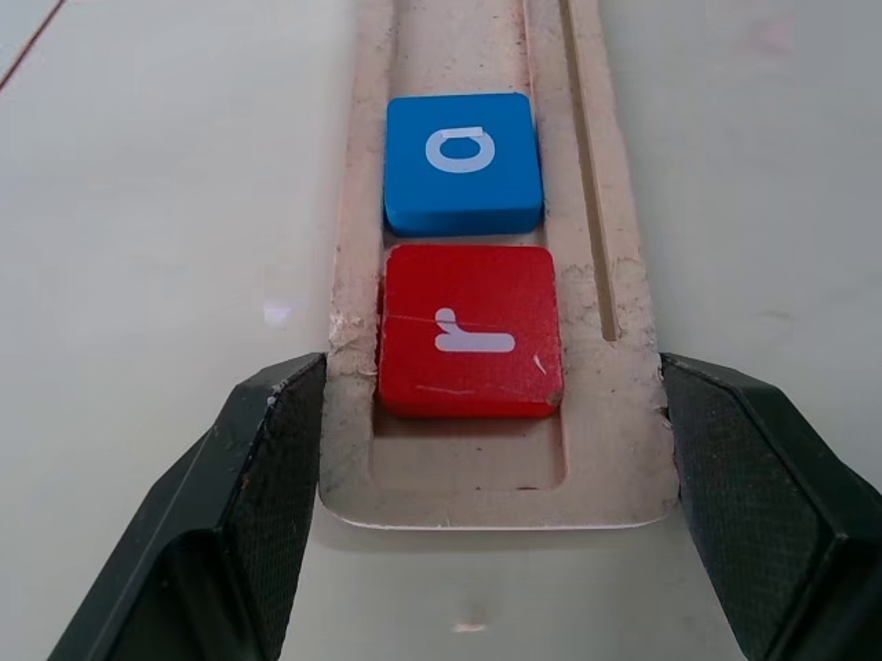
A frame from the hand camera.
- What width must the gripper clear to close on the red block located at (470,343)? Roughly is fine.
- 3 centimetres.
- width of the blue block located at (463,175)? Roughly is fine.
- 3 centimetres.
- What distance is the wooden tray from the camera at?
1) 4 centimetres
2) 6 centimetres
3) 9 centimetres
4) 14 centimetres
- 3
